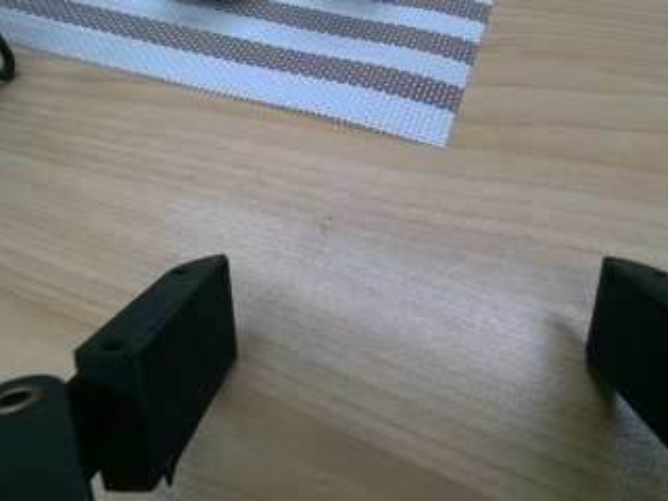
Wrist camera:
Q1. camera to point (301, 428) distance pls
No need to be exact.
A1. It's 4 in away.

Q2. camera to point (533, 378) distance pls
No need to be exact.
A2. It's 4 in away.

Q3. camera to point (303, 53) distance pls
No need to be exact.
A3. It's 6 in away.

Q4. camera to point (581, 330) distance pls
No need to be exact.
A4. It's 4 in away.

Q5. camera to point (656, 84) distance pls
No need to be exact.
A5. It's 5 in away.

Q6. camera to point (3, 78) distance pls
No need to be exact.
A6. It's 6 in away.

